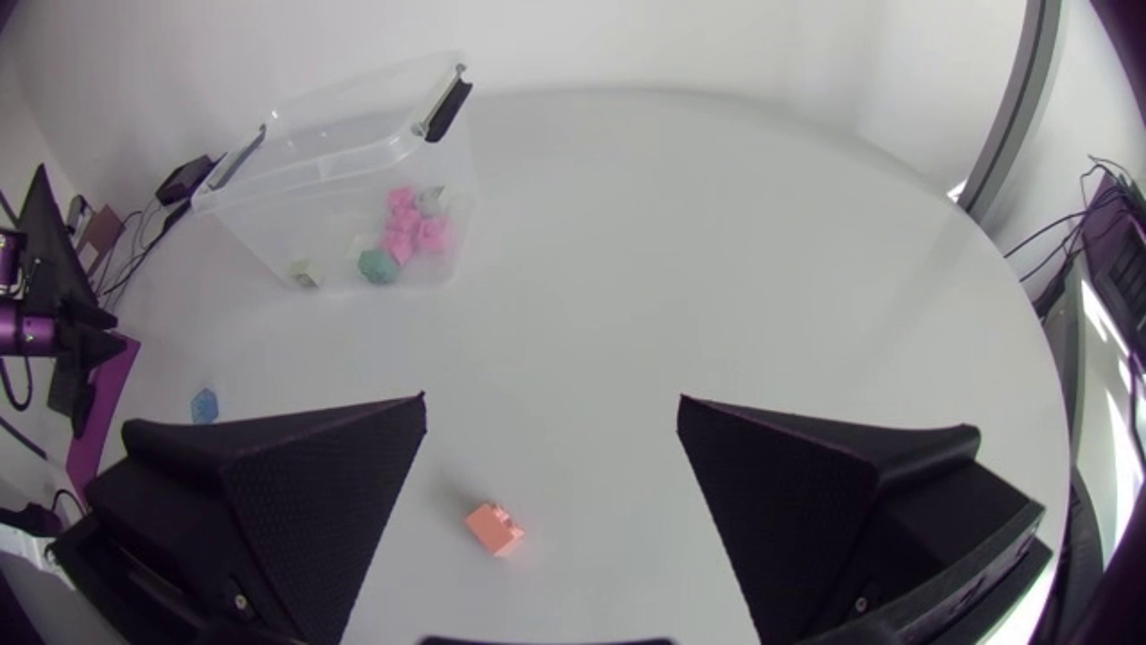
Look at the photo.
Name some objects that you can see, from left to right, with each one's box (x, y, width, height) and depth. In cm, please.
- clear plastic bin: [193, 54, 283, 238], 26.6 cm
- white toy piece: [288, 258, 34, 30], 39.5 cm
- teal green toy piece: [358, 249, 41, 36], 37.7 cm
- pink toy block: [380, 231, 34, 34], 35.0 cm
- pink toy block: [387, 206, 34, 29], 32.0 cm
- pink toy block: [415, 217, 34, 37], 35.1 cm
- white toy piece: [415, 186, 42, 31], 32.6 cm
- pink toy block: [466, 503, 59, 54], 23.0 cm

